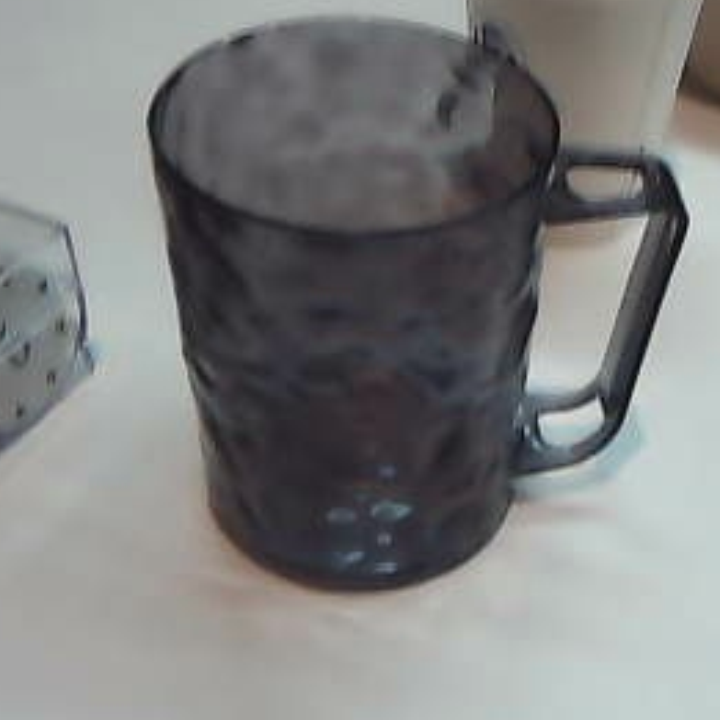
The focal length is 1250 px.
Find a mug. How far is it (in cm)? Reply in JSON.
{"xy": [371, 310], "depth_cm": 22.2}
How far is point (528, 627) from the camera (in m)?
0.28
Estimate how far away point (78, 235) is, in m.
0.36
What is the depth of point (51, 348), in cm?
30.4
